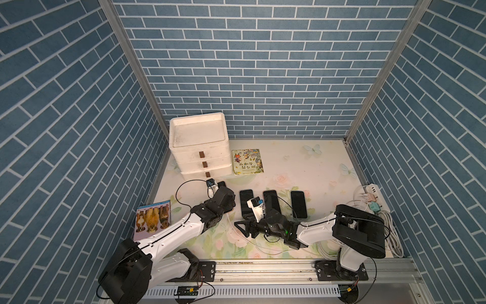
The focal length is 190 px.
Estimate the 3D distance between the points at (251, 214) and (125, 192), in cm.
56.9
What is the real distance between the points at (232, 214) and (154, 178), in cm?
53.0
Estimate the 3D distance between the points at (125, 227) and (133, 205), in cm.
10.1
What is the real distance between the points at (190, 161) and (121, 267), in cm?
53.1
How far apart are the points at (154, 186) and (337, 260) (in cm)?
96.9
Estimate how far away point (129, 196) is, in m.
0.854
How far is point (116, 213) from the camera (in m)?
0.766
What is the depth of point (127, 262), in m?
0.460
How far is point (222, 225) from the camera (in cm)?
87.6
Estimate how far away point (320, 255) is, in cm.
78.6
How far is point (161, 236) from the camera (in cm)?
47.5
